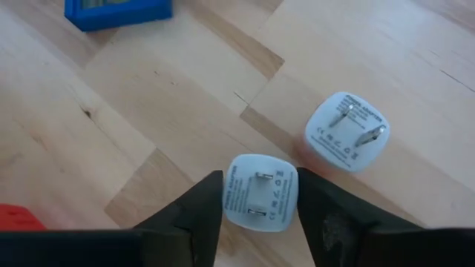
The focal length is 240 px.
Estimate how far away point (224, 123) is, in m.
0.139
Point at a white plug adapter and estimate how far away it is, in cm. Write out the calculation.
Pixel: (261, 185)
Edge pixels: (253, 229), (268, 155)
Size in the image = sqrt((268 - 253)^2 + (229 - 155)^2) = 76 px
True size: about 3.0 cm
Depth = focal length * true size / size in the image = 240 * 3.0 / 76 = 9.5 cm
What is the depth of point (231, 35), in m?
0.150
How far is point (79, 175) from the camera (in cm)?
14.0
